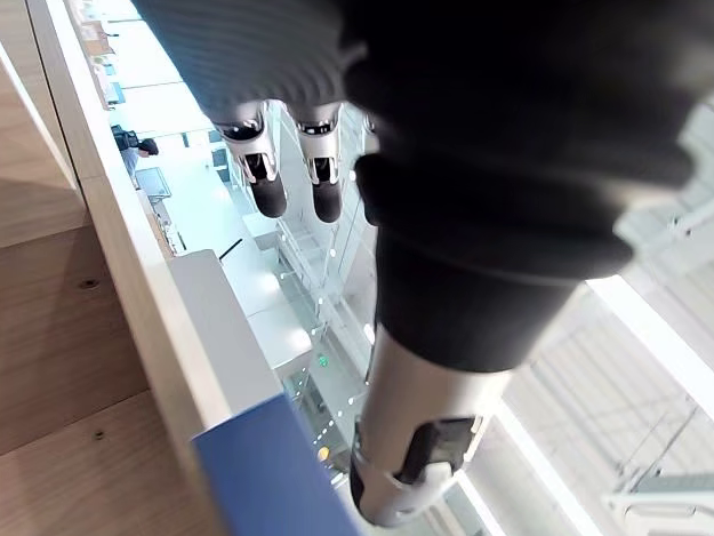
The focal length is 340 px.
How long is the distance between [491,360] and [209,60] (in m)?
0.07

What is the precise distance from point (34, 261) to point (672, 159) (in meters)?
0.32

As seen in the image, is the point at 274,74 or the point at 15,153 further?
the point at 15,153

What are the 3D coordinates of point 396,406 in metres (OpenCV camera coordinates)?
(0.009, 0.029, 0.072)

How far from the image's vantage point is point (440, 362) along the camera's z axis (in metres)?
0.06

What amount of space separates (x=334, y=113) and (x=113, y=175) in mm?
194

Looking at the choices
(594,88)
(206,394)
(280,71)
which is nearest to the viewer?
(594,88)

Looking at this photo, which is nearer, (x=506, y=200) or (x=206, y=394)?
(x=506, y=200)

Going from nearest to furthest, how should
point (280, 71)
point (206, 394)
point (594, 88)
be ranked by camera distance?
point (594, 88) < point (280, 71) < point (206, 394)

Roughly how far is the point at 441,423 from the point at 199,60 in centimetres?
8.2

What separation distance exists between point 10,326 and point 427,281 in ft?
1.11

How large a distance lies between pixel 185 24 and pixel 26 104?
0.19 metres

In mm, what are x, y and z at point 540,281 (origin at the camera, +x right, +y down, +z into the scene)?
(28, 2, 52)

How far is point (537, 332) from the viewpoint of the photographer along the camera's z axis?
0.06m

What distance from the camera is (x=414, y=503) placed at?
85 mm

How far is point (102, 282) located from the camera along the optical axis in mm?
267

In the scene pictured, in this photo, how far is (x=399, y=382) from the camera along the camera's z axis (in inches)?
2.73

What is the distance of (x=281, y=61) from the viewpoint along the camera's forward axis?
2.51 inches

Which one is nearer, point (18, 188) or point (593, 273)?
point (593, 273)

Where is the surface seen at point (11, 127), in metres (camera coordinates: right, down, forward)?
(-0.176, -0.072, 0.183)

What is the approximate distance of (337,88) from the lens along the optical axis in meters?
0.07

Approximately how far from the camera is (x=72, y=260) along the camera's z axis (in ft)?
0.81

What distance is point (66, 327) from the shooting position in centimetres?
28.5
